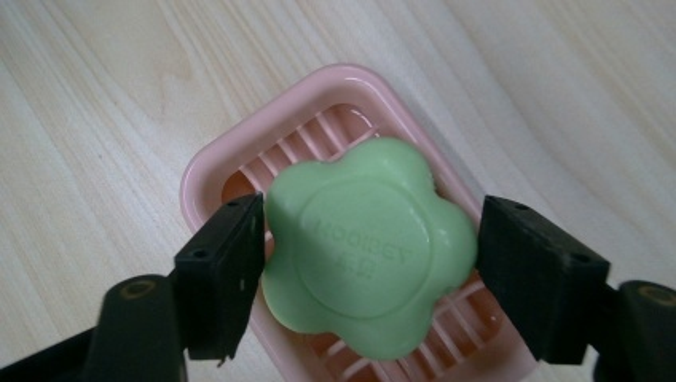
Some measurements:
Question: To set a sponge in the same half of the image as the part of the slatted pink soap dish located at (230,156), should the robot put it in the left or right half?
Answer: left

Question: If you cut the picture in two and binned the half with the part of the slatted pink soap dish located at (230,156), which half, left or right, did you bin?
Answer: left

